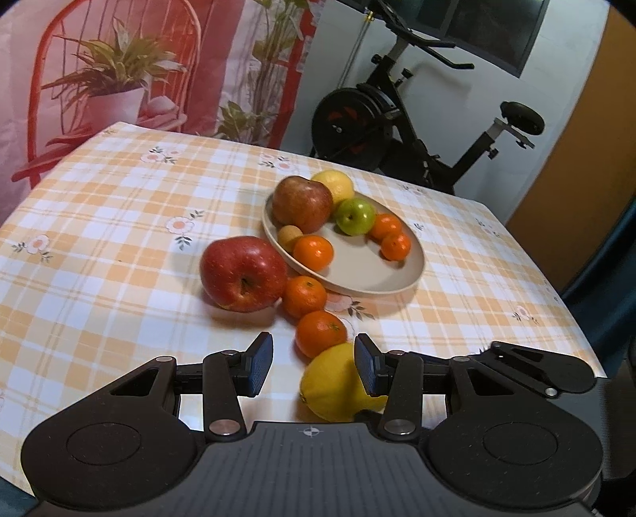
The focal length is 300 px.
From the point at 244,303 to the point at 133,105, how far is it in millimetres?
570

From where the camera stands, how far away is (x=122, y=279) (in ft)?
0.734

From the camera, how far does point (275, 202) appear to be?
1.009 ft

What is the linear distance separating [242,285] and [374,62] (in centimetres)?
140.6

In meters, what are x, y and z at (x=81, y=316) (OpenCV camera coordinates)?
(-0.187, 0.038, 0.185)

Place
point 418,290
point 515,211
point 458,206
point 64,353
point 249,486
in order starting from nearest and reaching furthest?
point 249,486
point 64,353
point 418,290
point 458,206
point 515,211

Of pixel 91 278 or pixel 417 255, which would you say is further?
pixel 417 255

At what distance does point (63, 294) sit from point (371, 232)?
1.123ft

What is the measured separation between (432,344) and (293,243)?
172 mm

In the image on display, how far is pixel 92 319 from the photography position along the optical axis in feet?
0.616

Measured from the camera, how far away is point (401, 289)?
0.292 m

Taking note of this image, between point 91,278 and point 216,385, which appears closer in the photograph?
point 216,385

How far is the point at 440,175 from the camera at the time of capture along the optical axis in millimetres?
1160

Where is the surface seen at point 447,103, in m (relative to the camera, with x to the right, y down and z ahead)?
(0.694, -0.851, 1.244)

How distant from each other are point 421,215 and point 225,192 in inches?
12.65

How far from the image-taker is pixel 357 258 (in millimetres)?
335

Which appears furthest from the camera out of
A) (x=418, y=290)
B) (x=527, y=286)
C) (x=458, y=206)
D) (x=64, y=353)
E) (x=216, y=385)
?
(x=458, y=206)

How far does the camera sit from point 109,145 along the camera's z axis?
0.378m

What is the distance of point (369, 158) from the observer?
1.376m

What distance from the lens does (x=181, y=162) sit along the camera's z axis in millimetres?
388

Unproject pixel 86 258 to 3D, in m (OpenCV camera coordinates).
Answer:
(-0.214, -0.010, 0.223)

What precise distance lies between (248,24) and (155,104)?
0.341 meters
